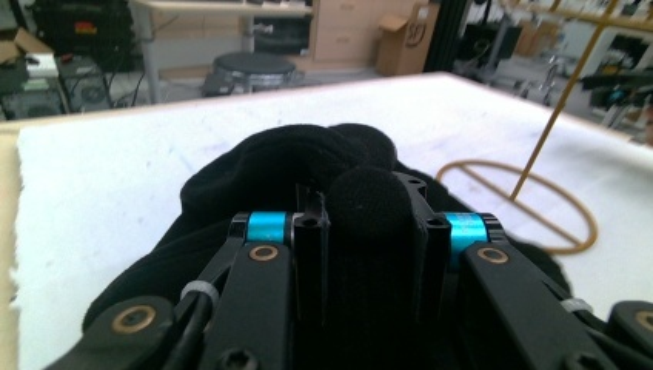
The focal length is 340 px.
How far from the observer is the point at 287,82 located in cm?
129.0

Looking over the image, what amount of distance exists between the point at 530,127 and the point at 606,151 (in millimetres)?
112

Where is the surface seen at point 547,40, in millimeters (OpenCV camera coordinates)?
(2759, -1801, 4141)

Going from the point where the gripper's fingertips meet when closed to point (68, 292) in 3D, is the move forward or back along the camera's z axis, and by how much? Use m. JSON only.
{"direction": "forward", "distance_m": 0.092}

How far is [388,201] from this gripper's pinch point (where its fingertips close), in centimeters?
2.2

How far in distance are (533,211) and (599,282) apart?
0.092 metres

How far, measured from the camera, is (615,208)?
1.219 feet

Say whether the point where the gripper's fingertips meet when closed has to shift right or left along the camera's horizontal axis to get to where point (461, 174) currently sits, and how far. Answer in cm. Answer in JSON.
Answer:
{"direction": "right", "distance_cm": 14.9}

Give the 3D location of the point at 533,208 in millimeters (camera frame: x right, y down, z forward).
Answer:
(218, 25, 350)

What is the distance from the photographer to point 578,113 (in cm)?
295.5

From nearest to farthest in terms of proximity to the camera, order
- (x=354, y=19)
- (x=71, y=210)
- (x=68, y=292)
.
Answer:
(x=68, y=292), (x=71, y=210), (x=354, y=19)

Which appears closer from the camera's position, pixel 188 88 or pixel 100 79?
pixel 100 79

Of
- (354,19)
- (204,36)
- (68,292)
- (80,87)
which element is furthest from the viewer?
(354,19)

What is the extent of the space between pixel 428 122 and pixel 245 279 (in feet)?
1.688

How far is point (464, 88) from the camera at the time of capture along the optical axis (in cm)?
73.3

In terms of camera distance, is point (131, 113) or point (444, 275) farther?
point (131, 113)

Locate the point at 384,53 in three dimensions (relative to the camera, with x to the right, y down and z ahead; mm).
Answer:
(550, -1260, 3189)

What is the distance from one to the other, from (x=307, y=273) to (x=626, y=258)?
13.94 inches

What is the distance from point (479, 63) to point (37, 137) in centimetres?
397.8

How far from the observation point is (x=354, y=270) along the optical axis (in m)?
0.087

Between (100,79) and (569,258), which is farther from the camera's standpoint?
(100,79)

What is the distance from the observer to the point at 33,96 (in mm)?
1158

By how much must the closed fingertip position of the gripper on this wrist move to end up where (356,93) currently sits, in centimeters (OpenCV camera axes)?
(4.5, -17.5, 49.9)

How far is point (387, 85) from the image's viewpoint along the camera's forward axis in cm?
67.6

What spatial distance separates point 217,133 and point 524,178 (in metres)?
0.352

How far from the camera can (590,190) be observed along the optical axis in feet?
1.320

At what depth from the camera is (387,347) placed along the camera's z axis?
3.12 inches
